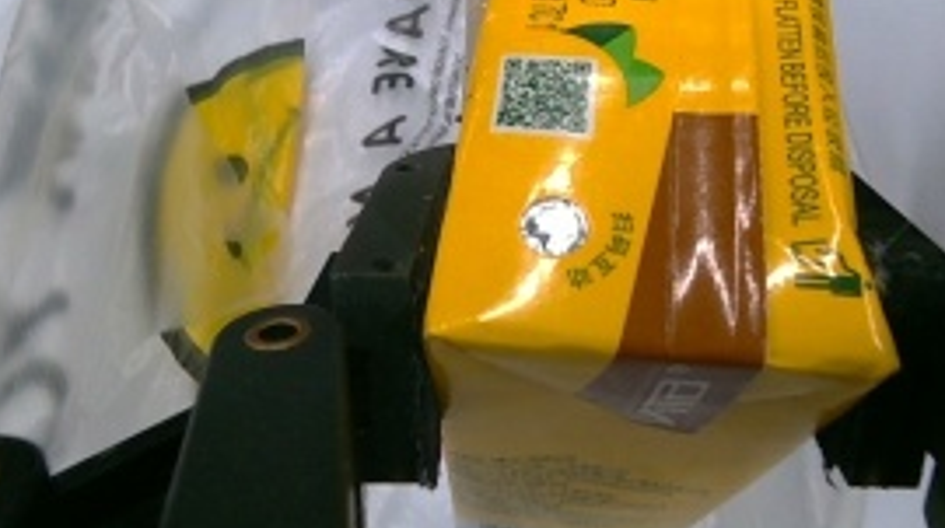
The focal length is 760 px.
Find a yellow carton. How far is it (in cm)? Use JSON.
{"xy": [659, 326], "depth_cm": 7.0}
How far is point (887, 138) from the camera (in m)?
0.294
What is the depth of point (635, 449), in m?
0.092
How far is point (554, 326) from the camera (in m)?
0.070
